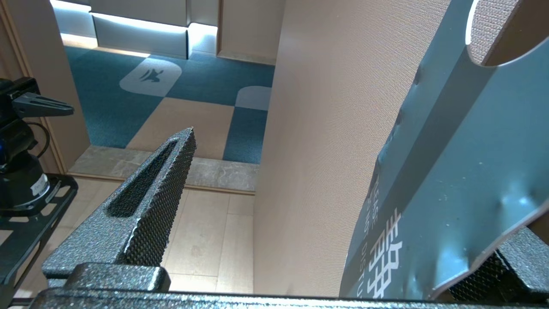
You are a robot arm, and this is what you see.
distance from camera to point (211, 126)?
1829mm
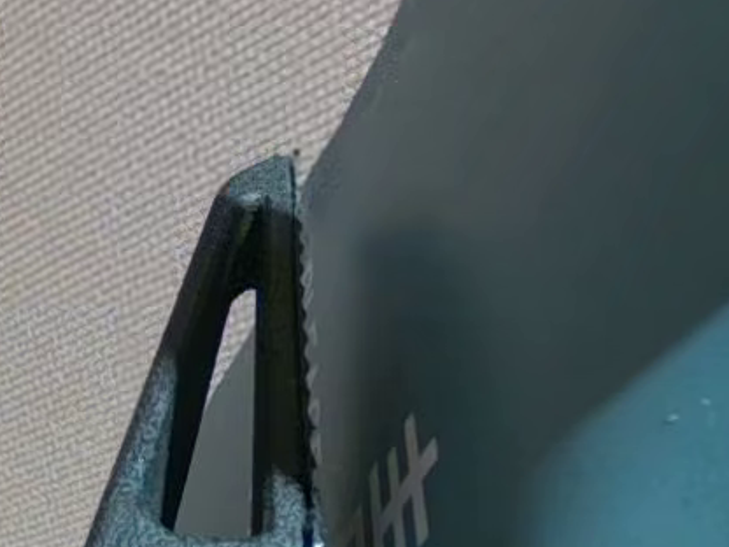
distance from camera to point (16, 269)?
181mm
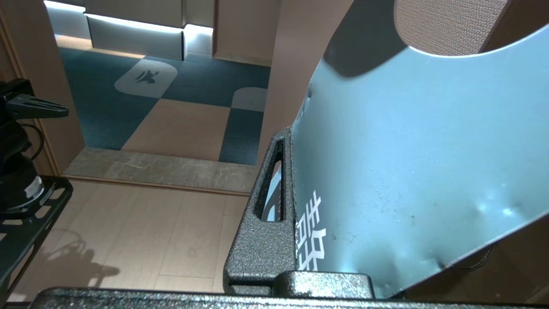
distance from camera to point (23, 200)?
503mm
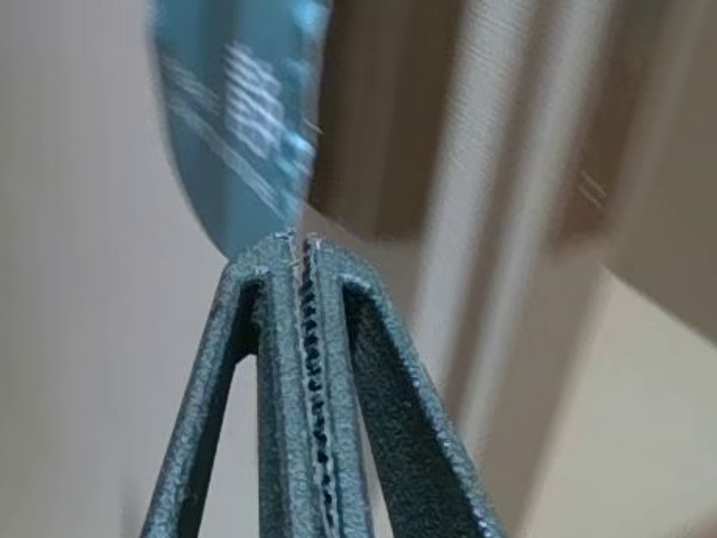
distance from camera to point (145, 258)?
494mm
